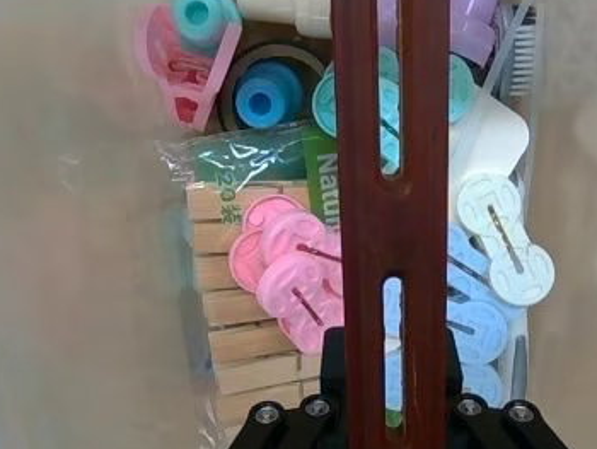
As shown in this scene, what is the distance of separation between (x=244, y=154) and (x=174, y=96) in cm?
3.5

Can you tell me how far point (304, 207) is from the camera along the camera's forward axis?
9.85 inches

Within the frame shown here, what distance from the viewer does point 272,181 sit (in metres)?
0.26

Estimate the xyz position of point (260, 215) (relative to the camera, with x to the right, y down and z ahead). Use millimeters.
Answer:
(-14, -3, 254)

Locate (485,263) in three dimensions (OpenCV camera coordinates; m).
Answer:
(0.069, 0.015, 0.244)

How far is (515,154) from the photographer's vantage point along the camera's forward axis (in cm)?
25.0

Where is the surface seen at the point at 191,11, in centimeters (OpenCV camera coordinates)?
(-3.9, -7.8, 25.6)

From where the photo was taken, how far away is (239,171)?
10.24 inches

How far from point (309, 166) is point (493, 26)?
86mm

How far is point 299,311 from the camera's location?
245 millimetres

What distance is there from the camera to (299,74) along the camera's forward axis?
0.27 metres

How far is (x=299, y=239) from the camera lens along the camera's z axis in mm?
243

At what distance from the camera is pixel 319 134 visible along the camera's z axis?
0.26m

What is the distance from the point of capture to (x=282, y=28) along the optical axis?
0.27 metres
